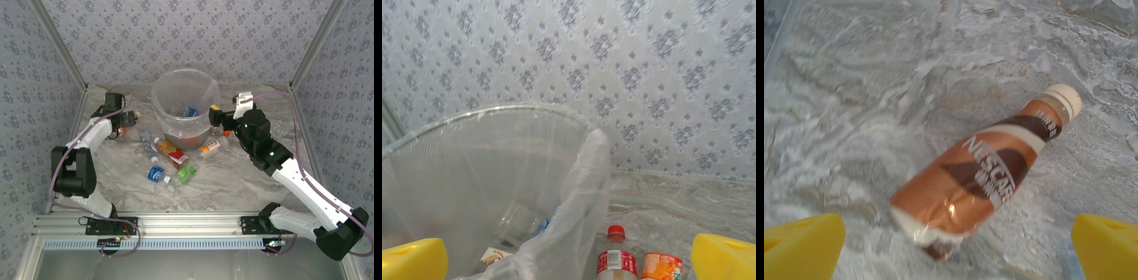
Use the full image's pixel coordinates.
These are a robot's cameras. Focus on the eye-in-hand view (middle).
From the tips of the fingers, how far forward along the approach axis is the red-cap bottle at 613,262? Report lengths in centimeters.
Looks like 20.0 centimeters.

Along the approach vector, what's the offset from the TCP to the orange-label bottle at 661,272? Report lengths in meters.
Something like 0.185 meters.

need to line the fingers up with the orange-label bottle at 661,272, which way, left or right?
Right, as far as I can tell.

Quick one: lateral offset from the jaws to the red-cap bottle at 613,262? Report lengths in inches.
Roughly 2.8 inches to the right.

